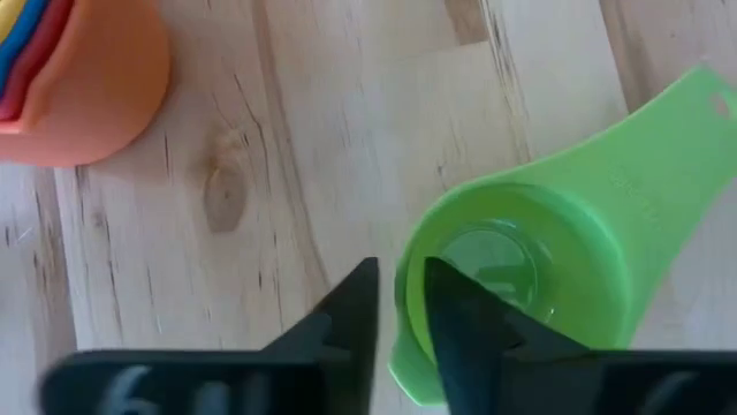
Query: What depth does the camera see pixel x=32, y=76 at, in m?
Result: Depth: 0.092 meters.
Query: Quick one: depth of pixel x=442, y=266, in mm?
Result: It's roughly 98 millimeters from the lens.
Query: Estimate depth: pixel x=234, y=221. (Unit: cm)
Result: Pixel x=234, y=221 sits about 14.1 centimeters away.
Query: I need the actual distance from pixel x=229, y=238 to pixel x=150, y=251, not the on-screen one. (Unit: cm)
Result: The distance is about 3.1 centimeters.
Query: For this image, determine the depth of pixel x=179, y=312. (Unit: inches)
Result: About 5.5 inches from the camera.
